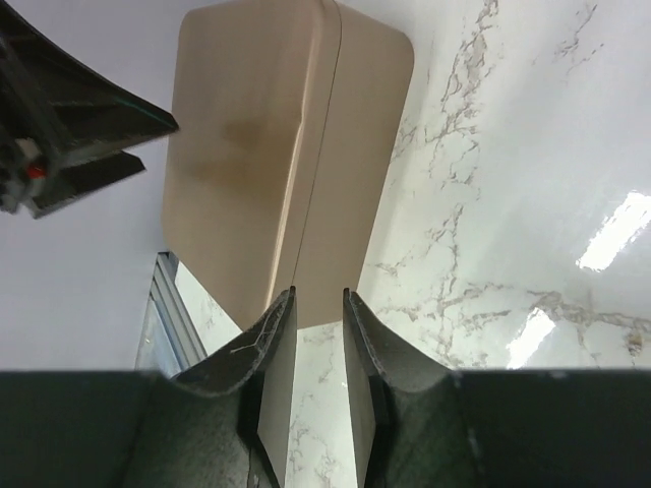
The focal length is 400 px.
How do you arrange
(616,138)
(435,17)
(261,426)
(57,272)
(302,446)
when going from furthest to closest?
(57,272), (302,446), (435,17), (616,138), (261,426)

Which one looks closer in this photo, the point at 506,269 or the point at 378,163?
the point at 506,269

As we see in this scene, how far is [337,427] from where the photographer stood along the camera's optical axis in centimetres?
27.2

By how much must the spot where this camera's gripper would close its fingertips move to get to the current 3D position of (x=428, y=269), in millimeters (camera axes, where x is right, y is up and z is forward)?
(57, 8, 60)

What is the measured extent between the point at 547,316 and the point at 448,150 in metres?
0.090

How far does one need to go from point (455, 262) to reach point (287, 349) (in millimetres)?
109

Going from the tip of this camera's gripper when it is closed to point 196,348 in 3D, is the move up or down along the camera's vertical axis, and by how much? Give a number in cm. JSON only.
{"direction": "down", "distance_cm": 9.9}

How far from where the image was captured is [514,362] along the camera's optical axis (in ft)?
0.576

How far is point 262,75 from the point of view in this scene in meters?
0.206

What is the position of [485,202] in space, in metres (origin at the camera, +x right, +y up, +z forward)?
(0.075, 0.020, 0.184)

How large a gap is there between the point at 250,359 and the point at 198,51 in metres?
0.250

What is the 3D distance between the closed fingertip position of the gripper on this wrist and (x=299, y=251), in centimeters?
6.8

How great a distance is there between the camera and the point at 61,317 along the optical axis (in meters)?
0.541

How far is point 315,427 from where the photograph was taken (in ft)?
0.954

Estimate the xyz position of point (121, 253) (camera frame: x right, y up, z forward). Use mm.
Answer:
(-273, -12, 534)

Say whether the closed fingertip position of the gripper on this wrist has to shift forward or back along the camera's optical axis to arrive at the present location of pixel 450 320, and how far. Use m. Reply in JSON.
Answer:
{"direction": "forward", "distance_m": 0.051}

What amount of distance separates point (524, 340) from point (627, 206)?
0.218 feet

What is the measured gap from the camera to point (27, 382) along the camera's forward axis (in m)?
0.034

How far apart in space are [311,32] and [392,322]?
0.514 ft

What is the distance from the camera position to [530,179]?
6.62 inches

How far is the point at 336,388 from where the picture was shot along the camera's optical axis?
27.2 cm

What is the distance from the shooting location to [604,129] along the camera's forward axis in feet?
0.482

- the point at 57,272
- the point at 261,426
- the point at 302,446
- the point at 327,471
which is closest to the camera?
the point at 261,426

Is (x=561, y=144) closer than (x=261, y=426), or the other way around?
(x=261, y=426)

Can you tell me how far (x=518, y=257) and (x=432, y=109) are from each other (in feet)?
0.286

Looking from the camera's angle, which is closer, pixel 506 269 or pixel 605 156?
pixel 605 156

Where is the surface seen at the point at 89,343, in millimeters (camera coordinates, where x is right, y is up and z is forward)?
(-353, -148, 593)
